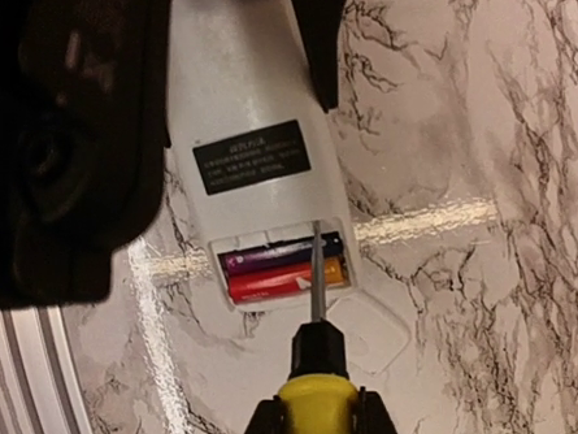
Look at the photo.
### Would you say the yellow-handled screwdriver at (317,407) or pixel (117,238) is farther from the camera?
The yellow-handled screwdriver at (317,407) is the farther one.

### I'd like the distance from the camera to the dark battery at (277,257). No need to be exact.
The depth is 16 centimeters.

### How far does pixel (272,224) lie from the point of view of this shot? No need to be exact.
Estimated at 15 centimeters.

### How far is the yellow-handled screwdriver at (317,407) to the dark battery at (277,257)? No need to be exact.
Roughly 8 centimeters.

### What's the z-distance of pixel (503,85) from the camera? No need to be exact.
Looks like 25 centimeters.

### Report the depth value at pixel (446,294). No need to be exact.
Pixel (446,294) sits about 25 centimeters away.

